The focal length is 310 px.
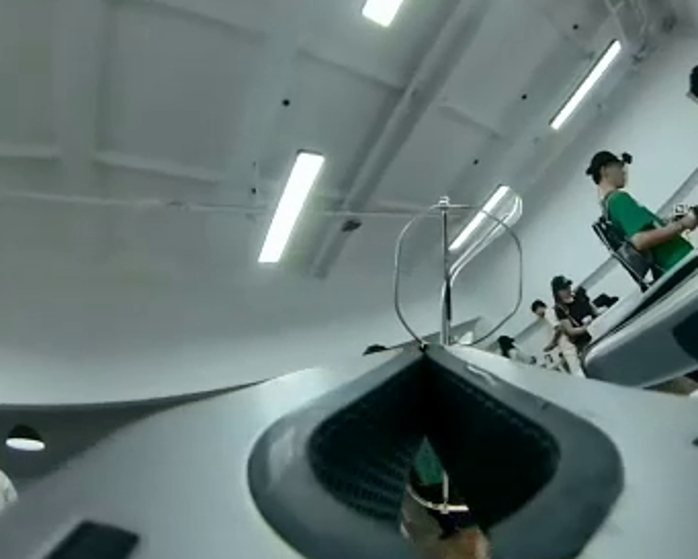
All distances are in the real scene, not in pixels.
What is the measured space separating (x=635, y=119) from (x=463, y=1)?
135.87 inches

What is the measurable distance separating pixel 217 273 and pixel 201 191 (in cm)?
126.4

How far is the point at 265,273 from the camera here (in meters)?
4.29

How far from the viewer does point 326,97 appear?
8.423ft

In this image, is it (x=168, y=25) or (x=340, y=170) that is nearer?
(x=168, y=25)

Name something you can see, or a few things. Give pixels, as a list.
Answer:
- glasses (455,269)

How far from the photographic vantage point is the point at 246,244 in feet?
12.68

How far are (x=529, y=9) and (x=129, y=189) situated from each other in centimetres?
446.3

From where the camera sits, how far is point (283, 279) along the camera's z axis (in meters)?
4.36

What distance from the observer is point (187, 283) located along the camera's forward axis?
3799 mm

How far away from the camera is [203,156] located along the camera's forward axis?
2735 mm

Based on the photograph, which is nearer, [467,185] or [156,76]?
[156,76]

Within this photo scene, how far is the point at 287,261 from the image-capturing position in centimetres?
421.6

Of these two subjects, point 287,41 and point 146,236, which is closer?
point 287,41

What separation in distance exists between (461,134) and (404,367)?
3.81 m

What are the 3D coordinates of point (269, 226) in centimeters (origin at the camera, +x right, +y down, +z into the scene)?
(-65.2, -41.2, 250.2)

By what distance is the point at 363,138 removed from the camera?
3.08 meters

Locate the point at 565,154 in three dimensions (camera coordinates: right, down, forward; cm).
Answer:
(350.3, -191.0, 392.4)
